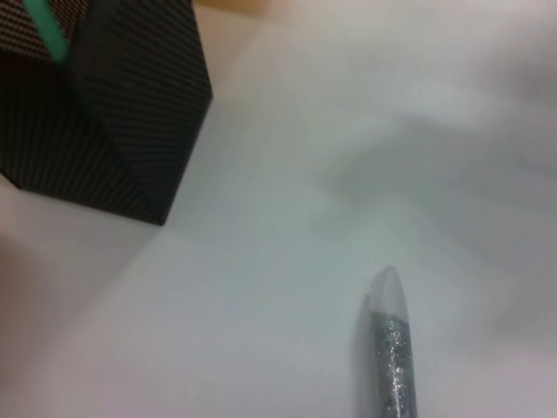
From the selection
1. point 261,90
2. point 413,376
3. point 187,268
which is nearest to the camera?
point 413,376

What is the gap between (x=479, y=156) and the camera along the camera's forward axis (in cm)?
24.2

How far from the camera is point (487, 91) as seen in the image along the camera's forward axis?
25.5 cm

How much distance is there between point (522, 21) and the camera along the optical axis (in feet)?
0.885

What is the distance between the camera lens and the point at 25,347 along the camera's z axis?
0.216 meters

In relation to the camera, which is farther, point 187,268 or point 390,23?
point 390,23

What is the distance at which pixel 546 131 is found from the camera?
24.6 centimetres

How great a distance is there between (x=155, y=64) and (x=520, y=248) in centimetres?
16.5

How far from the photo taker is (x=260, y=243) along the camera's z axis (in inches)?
9.04

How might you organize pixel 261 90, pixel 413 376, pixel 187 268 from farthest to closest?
pixel 261 90 → pixel 187 268 → pixel 413 376

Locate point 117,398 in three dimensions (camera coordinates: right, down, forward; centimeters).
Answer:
(-6.0, 7.3, 20.7)

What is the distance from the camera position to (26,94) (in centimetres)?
14.7

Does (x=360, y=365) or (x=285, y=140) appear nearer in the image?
(x=360, y=365)

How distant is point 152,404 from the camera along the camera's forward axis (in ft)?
0.675

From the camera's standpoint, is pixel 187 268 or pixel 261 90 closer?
pixel 187 268

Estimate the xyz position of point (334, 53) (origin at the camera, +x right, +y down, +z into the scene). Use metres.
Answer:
(0.031, -0.079, 0.265)

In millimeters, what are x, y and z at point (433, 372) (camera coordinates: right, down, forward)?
(63, 63, 208)

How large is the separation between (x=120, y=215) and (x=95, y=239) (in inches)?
0.59

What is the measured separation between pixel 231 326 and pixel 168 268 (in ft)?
0.122

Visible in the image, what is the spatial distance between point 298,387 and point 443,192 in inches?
4.14

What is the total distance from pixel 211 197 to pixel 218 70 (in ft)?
0.222

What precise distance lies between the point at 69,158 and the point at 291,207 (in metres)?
0.095

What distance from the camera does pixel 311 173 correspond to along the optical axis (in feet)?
0.792
